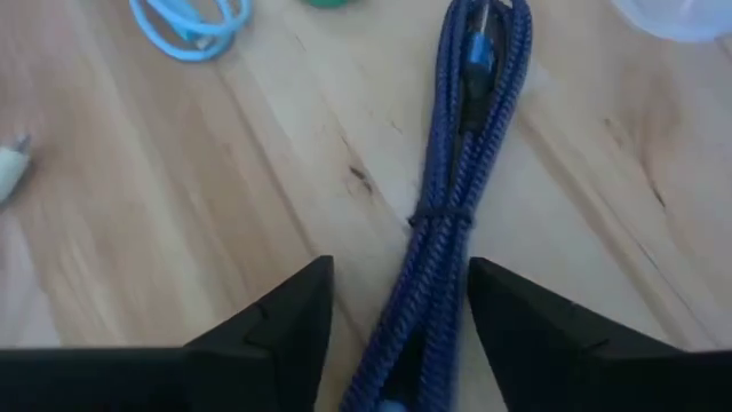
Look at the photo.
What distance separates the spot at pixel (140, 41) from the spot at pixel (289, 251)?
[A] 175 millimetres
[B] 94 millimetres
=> B
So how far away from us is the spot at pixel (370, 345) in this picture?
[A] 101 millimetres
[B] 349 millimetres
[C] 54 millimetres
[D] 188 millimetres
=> A
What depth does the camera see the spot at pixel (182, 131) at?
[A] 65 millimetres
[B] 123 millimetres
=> B
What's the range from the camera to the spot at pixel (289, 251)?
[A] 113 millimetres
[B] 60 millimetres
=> A
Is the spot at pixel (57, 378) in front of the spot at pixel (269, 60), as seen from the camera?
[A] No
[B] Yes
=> B
